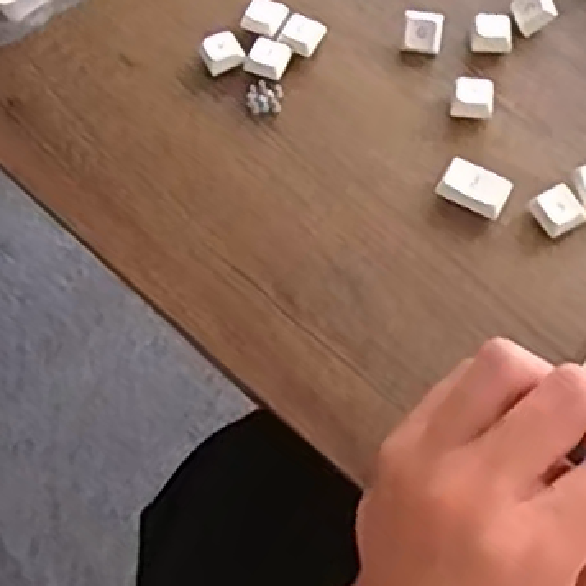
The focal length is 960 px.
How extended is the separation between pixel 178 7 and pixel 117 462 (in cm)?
74.2

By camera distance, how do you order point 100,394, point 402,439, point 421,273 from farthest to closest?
point 100,394
point 421,273
point 402,439

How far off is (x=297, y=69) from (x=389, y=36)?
0.157 feet

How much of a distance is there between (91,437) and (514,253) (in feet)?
2.638

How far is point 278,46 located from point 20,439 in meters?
0.834

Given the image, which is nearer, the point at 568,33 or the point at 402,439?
the point at 402,439

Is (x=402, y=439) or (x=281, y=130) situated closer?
(x=402, y=439)

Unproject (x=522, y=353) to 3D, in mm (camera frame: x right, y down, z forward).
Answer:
(72, 18, 313)

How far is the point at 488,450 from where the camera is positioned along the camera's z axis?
30.6 cm

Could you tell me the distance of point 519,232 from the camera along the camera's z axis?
402mm

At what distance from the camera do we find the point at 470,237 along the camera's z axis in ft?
1.330

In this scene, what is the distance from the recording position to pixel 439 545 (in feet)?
1.000

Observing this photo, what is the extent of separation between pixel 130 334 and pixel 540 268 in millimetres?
867

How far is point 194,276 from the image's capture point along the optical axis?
41.4cm

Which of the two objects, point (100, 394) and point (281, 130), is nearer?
point (281, 130)

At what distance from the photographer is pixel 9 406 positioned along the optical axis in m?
1.171

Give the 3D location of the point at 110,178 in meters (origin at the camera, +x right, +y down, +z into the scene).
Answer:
(-0.083, -0.052, 0.434)

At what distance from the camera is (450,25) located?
44.1 centimetres

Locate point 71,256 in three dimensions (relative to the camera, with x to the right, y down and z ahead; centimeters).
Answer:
(-29.3, -4.8, 126.8)

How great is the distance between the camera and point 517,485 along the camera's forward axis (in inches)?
11.82

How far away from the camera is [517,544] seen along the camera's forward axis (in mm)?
292

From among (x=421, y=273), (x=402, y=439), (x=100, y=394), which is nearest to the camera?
(x=402, y=439)

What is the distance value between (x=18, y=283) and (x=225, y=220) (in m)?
0.863
